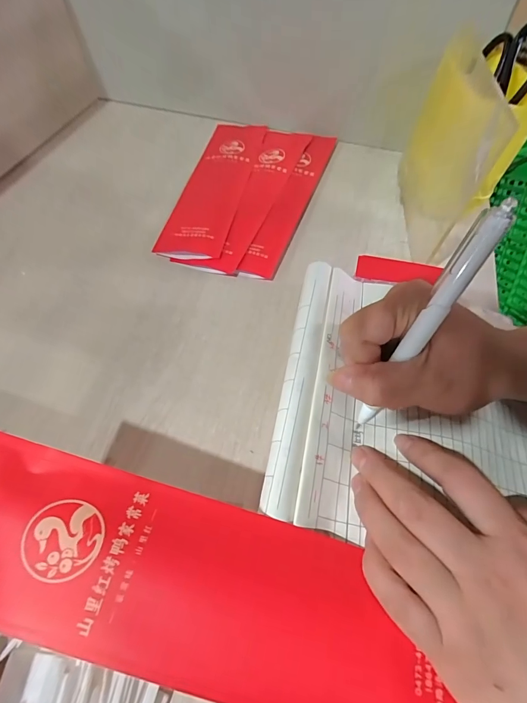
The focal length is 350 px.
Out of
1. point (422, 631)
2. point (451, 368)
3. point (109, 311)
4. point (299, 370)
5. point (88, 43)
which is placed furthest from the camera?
point (88, 43)

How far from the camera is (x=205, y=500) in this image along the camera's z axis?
0.19 metres

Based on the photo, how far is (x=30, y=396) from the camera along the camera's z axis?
29.6cm

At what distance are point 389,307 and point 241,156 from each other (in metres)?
0.37

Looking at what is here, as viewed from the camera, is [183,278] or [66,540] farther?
[183,278]

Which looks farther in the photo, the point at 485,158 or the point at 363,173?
the point at 363,173

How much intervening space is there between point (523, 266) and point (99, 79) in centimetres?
73.1

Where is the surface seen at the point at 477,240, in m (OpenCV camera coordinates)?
(0.098, -0.051, 0.163)

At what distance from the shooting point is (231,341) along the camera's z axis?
330 mm

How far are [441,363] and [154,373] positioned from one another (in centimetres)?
22.5

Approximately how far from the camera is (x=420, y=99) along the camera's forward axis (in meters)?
0.45

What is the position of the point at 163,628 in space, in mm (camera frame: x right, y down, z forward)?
(-44, 121, 155)

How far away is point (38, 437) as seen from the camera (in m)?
0.27

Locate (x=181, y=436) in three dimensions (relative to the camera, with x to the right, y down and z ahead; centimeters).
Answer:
(-6.5, 6.7, 27.9)

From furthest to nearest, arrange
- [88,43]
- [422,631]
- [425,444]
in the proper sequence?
[88,43] > [425,444] > [422,631]

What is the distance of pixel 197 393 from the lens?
0.979ft

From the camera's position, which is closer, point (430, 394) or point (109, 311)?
point (430, 394)

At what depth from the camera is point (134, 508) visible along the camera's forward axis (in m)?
0.18

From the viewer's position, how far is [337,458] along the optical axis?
0.718 ft

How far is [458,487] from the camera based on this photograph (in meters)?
0.18

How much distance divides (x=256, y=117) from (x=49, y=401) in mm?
486

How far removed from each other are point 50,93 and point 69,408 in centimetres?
47.3

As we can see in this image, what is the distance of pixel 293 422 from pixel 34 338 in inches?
10.23
